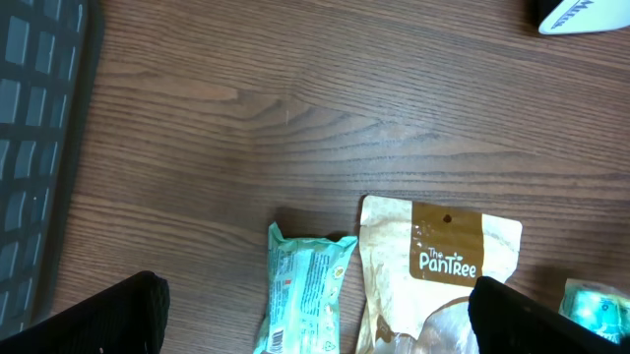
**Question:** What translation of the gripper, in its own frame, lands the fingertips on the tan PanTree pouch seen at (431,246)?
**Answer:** right by 99 mm, then down by 101 mm, then forward by 149 mm

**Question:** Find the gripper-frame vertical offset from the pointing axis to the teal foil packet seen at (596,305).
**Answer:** down by 126 mm

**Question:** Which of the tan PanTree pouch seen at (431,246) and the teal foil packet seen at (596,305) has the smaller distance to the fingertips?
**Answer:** tan PanTree pouch

